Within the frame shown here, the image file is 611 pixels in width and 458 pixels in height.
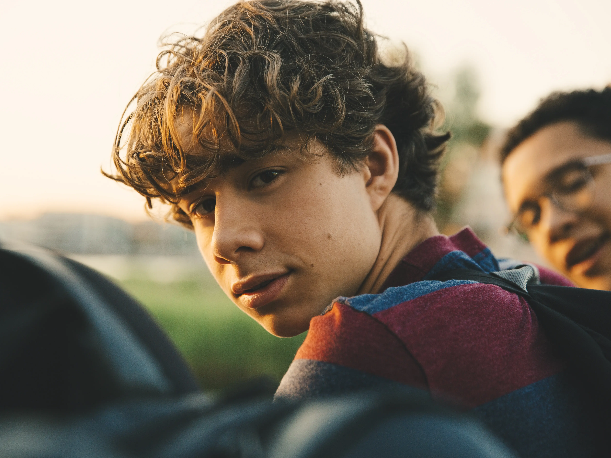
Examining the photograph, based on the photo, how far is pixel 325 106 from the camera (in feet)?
5.70

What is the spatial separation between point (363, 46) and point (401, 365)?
54.3 inches

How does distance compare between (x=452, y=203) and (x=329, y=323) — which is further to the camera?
(x=452, y=203)

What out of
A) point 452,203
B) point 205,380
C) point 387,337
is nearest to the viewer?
point 387,337

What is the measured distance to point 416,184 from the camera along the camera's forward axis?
6.87 ft

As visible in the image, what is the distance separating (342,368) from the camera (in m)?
1.09

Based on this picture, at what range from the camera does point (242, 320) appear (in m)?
7.49

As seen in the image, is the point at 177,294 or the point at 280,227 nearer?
the point at 280,227

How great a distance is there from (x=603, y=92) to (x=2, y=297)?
3668 mm

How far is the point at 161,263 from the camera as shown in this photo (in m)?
28.2

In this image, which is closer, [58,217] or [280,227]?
[280,227]

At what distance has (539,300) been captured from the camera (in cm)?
137

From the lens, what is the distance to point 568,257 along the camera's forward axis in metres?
3.06

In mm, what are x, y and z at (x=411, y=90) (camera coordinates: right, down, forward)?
(480, -626, 2176)

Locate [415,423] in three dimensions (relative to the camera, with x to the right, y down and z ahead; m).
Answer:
(0.14, 0.24, 0.59)

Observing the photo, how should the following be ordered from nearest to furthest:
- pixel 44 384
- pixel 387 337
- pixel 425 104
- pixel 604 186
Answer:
pixel 44 384 < pixel 387 337 < pixel 425 104 < pixel 604 186

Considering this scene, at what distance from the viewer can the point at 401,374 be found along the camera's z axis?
1.07m

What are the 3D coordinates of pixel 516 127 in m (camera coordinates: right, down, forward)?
(1.45, -0.70, 3.31)

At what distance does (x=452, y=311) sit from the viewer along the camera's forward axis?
1.16m

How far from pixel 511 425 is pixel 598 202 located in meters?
2.31

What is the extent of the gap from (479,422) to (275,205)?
0.96 meters

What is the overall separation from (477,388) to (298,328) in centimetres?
75

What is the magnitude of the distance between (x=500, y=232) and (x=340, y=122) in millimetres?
2300
